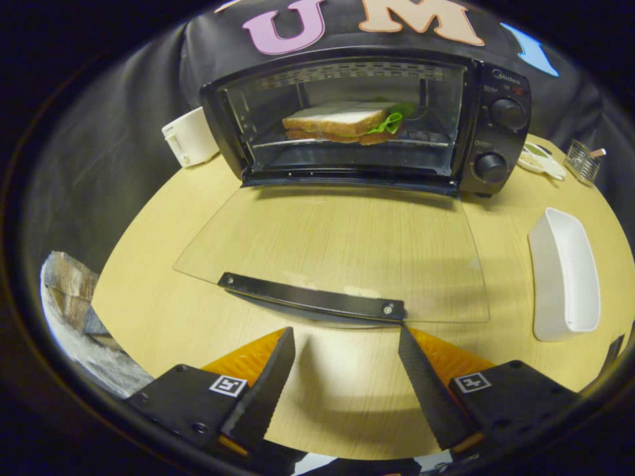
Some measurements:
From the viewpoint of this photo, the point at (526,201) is 0.196 metres away.
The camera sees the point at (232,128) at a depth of 0.213 metres.
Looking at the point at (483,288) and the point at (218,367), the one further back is the point at (483,288).
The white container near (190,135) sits 0.376 metres from the camera.
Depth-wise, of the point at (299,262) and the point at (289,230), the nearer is the point at (299,262).
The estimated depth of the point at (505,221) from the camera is 0.187 metres.
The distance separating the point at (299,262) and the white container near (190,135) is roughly 0.439 metres.
